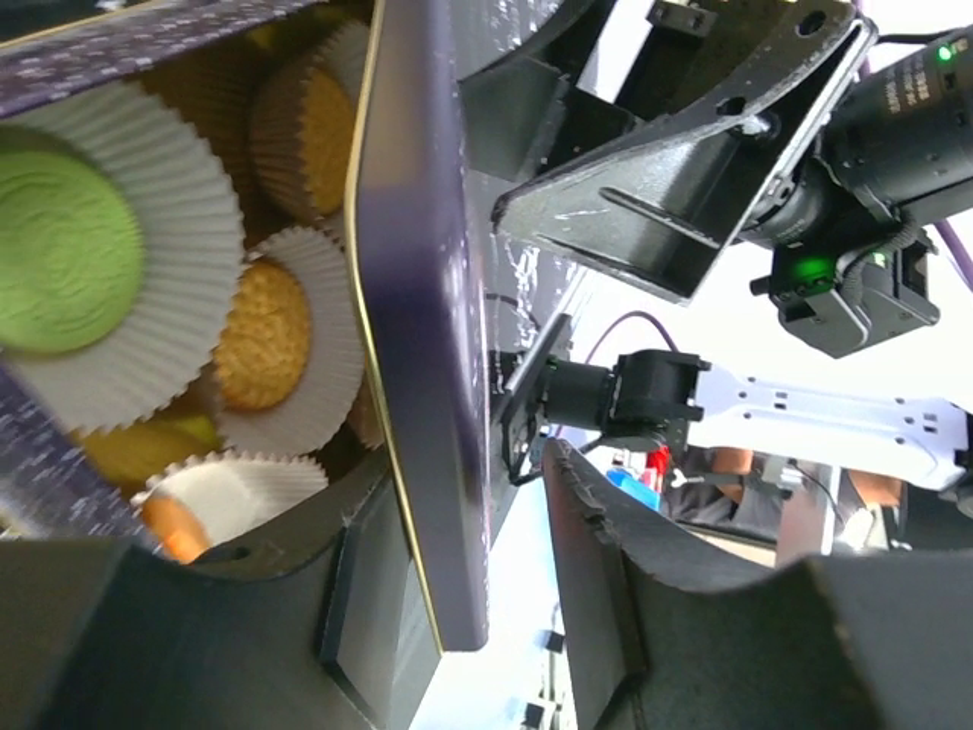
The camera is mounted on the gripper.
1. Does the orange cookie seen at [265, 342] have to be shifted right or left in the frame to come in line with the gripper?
Right
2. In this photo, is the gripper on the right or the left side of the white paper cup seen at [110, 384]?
Right
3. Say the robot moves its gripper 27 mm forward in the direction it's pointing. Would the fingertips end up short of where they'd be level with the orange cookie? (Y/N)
Y
